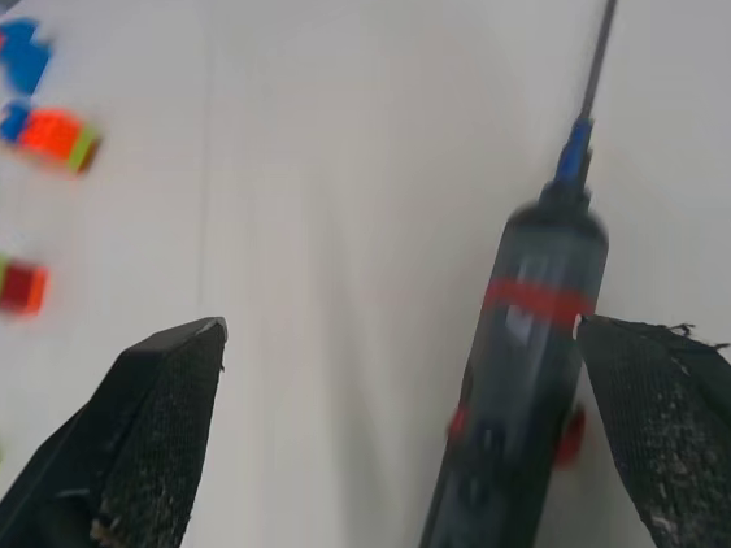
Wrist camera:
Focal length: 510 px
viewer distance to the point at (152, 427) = 0.067 m
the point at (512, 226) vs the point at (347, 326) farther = the point at (347, 326)
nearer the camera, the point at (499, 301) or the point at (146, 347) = the point at (146, 347)
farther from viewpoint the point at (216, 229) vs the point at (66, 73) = the point at (66, 73)
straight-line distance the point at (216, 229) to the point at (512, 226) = 0.165 m
